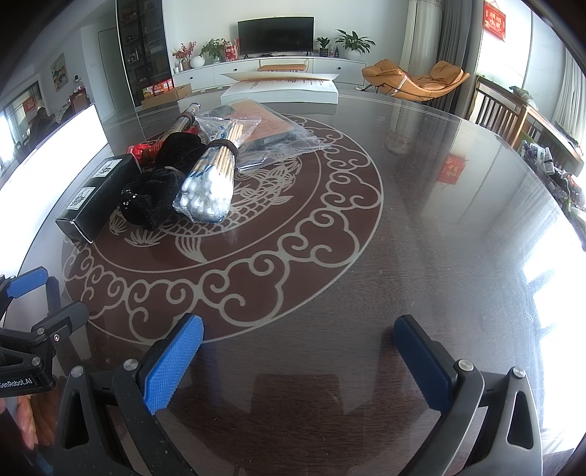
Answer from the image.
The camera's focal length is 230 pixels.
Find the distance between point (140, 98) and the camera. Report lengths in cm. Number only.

210.3

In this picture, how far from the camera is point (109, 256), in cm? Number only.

14.6

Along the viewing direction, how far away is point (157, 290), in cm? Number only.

13.1

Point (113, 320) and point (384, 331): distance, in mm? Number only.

180

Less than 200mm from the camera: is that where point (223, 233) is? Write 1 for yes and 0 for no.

1

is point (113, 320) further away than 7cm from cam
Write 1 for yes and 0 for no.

1

